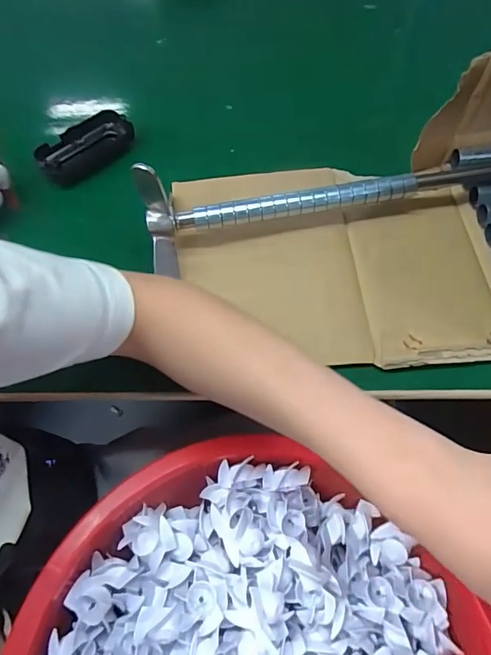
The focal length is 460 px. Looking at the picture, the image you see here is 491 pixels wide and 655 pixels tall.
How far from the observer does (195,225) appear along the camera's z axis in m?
0.44

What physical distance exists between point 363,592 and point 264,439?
0.17 m

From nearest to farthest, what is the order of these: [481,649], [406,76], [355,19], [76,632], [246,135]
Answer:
[76,632]
[481,649]
[355,19]
[406,76]
[246,135]

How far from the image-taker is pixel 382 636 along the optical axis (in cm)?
41.8

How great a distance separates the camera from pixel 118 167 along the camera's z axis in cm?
51.7

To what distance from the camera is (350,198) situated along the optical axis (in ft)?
1.46

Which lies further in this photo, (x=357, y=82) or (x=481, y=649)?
(x=357, y=82)

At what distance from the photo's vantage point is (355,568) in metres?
0.45

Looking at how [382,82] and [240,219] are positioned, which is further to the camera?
[382,82]

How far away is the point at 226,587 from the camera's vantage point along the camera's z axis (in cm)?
40.3

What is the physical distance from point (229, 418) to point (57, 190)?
0.32 meters

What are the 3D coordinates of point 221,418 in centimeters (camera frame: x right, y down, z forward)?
(-2.8, 10.7, 54.6)

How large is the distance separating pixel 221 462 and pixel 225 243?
0.21 metres

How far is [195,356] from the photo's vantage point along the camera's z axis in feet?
1.03

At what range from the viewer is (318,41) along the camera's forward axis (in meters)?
0.94

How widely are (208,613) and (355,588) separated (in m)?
0.14

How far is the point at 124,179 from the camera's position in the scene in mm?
513

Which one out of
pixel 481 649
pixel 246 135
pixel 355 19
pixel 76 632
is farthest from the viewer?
pixel 246 135

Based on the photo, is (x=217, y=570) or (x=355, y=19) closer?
(x=217, y=570)

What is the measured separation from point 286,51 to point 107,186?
0.69m

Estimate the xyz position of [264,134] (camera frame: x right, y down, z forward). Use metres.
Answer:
(0.053, -0.546, 1.300)

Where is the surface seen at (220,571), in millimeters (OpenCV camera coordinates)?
(-22, 216, 413)

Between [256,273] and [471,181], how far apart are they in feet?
0.76
